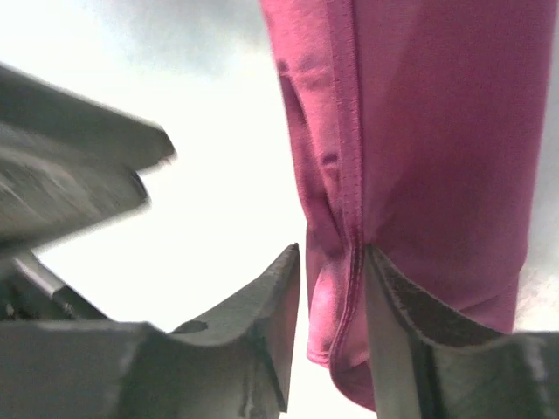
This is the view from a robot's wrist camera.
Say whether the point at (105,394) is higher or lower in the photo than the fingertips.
lower
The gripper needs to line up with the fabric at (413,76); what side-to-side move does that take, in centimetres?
right: 2.4
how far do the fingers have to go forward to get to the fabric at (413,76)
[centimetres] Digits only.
1.7
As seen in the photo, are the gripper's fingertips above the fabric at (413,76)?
no
